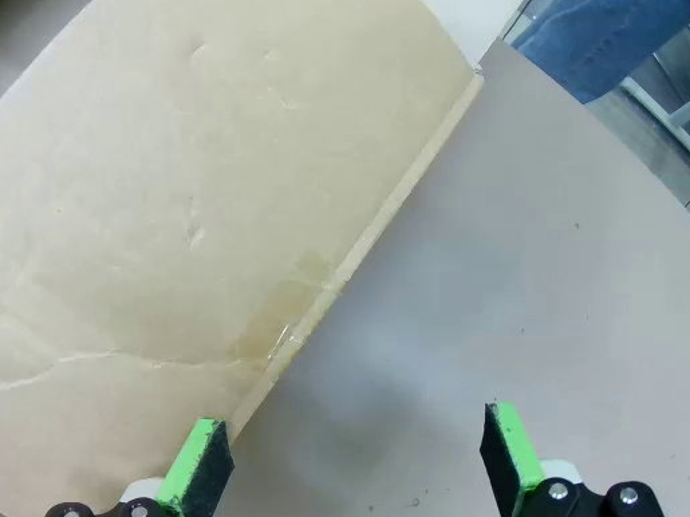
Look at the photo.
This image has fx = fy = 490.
Which would the camera see as farther away: the table at (x=547, y=259) or the box at (x=172, y=192)?
(A) the table
(B) the box
(A)
Is the point at (x=643, y=394) nearer the camera than the point at (x=403, y=51) is?
(A) No
(B) Yes
(A)
How far back from the lens is the point at (x=78, y=182)?
(A) 0.058 meters
(B) 0.116 meters
(B)
Estimate depth: the point at (x=410, y=284).
(A) 0.042 meters
(B) 0.275 meters
(C) 0.147 meters
(D) 0.079 meters
(B)
What's the camera's distance to the point at (x=260, y=296)?
(A) 0.398 meters
(B) 0.243 meters
(C) 0.148 meters
(D) 0.652 meters
(C)
